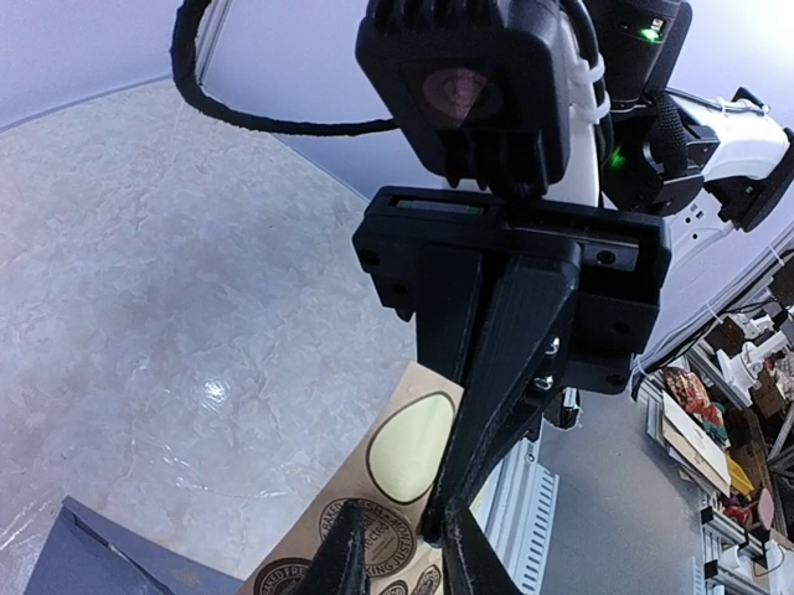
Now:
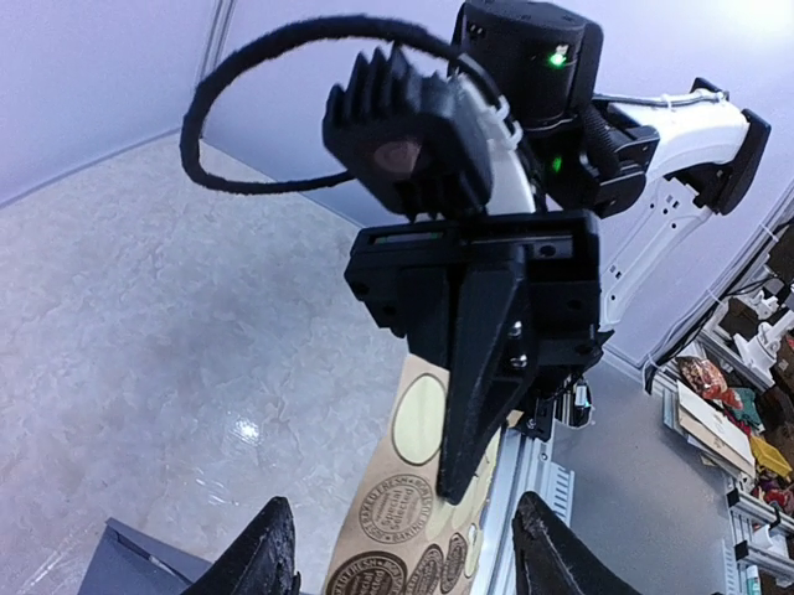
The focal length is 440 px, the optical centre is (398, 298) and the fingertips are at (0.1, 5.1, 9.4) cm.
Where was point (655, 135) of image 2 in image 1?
[715, 138]
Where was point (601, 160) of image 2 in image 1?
[669, 155]
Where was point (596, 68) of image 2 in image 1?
[676, 55]
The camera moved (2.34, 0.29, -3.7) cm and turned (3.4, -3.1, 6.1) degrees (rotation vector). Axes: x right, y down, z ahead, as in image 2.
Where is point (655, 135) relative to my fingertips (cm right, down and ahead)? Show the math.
Same point in image 1: (715, 138)
Lens distortion: too large to triangulate
Depth: about 23.5 cm
Right of the camera: about 16.5 cm
Down from the camera: about -10.5 cm
From the fingertips = (right, down, depth) - fingertips = (16.5, -10.5, 23.5) - (0.1, 5.1, 9.4) = (16.4, -15.6, 14.1) cm
Would closing now pinch that exact spot? no
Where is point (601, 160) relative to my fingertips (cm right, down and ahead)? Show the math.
Same point in image 1: (669, 155)
Lens distortion: too large to triangulate
Depth: about 21.4 cm
Right of the camera: about 11.1 cm
Down from the camera: about -7.5 cm
From the fingertips = (right, down, depth) - fingertips = (11.1, -7.5, 21.4) - (0.1, 5.1, 9.4) = (11.0, -12.6, 12.0) cm
Would closing now pinch that exact spot? no
